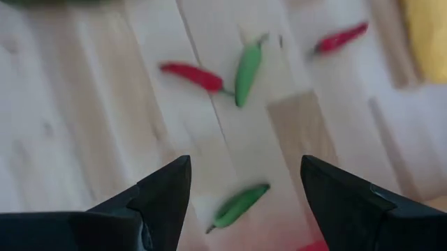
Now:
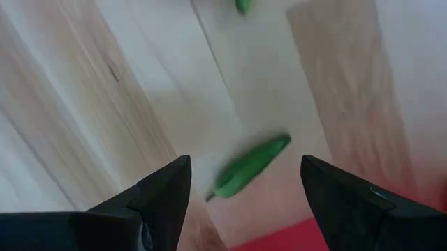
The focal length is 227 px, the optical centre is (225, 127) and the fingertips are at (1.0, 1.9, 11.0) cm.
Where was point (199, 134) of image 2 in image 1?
[205, 178]
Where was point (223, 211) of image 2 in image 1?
[220, 241]
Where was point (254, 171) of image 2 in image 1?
[244, 207]
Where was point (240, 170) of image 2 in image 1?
[234, 206]
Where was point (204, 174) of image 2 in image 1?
[207, 209]
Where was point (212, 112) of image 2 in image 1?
[216, 163]
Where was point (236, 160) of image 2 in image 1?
[231, 199]
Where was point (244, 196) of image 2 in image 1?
[236, 230]
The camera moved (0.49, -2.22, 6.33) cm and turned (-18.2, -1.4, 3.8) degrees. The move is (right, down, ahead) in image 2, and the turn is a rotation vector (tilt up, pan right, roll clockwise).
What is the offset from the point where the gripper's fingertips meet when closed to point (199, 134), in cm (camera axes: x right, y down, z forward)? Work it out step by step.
In image 1: (205, 178)
Lens distortion: small
With the camera's turn undone = (205, 178) rotated by (18.2, 1.4, -3.8) degrees = (212, 106)
Parallax in y = 106 - 134 = -28 px
Pixels from centre = 106 - 127 = -21 px
Depth = (focal length * move down - pixels from centre * move ahead) / parallax = (227 * (-2.22) - (-21) * 6.33) / (-28) = (-503.94 - (-132.93)) / (-28) = -371.01 / (-28) = 13.3 cm
Right of the camera = (x - centre x) * depth / focal length = (199 - 225) * 13.3 / 227 = -1.5 cm
Down from the camera = (y - centre y) * depth / focal length = (134 - 127) * 13.3 / 227 = 0.4 cm
Offset = (right, down, depth) - fingertips = (-1.5, 0.4, 13.3) - (1.0, 1.9, 11.0) = (-2.5, -1.5, 2.3) cm
Between the fingers? no
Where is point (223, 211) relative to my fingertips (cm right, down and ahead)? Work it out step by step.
In image 1: (220, 241)
Lens distortion: small
With the camera's turn undone = (220, 241) rotated by (18.2, 1.4, -3.8) degrees = (230, 161)
Parallax in y = 161 - 211 = -50 px
Pixels from centre = 161 - 127 = 34 px
Depth = (focal length * move down - pixels from centre * move ahead) / parallax = (227 * (-2.22) - 34 * 6.33) / (-50) = (-503.94 - 215.22) / (-50) = -719.16 / (-50) = 14.4 cm
Right of the camera = (x - centre x) * depth / focal length = (223 - 225) * 14.4 / 227 = -0.1 cm
Down from the camera = (y - centre y) * depth / focal length = (211 - 127) * 14.4 / 227 = 5.3 cm
Offset = (right, down, depth) - fingertips = (-0.1, 5.3, 14.4) - (1.0, 1.9, 11.0) = (-1.1, 3.4, 3.4) cm
Between the fingers? no
